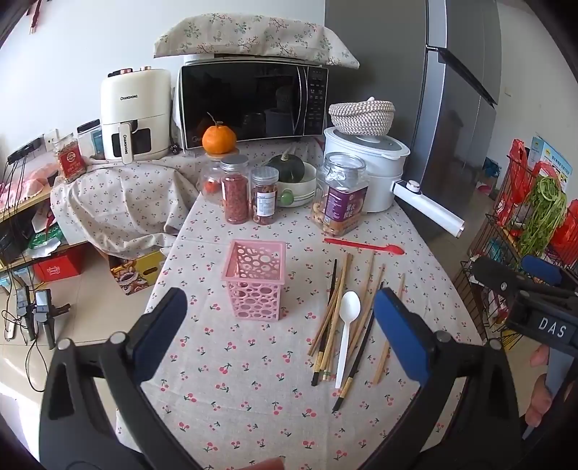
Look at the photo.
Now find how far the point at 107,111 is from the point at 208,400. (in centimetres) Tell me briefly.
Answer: Straight line: 72.0 cm.
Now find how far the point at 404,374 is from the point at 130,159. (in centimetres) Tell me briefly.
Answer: Straight line: 75.4 cm.
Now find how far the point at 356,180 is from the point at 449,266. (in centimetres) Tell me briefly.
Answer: Straight line: 81.3 cm.
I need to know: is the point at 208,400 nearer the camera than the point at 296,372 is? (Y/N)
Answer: Y
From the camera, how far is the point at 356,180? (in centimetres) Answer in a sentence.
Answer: That's 40.9 cm.
